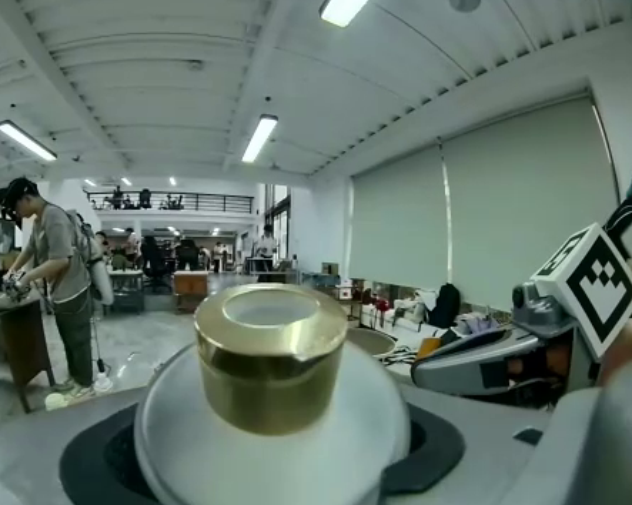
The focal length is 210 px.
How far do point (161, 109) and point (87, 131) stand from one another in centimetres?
98.3

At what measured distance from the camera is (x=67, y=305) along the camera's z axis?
0.768 m

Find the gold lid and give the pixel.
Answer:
(271, 351)

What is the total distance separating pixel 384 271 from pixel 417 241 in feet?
2.230

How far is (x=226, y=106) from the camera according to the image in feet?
6.964

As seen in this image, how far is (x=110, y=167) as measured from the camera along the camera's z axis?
8.782ft

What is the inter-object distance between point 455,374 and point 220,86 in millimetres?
2638

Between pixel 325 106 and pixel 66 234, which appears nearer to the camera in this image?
pixel 66 234

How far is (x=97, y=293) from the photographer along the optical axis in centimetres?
107.3

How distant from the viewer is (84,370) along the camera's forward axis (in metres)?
0.824

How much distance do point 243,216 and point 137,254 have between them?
2.822 meters

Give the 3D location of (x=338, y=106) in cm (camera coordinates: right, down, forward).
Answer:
(32.4, -169.5, 235.0)

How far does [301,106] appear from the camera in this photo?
2.319 m

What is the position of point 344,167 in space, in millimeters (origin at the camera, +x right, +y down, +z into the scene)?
(501, -1410, 3597)

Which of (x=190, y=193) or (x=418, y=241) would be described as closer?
(x=418, y=241)

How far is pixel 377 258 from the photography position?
334.0 cm

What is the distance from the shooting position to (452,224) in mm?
2373

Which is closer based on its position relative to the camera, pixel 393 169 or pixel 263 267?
pixel 393 169
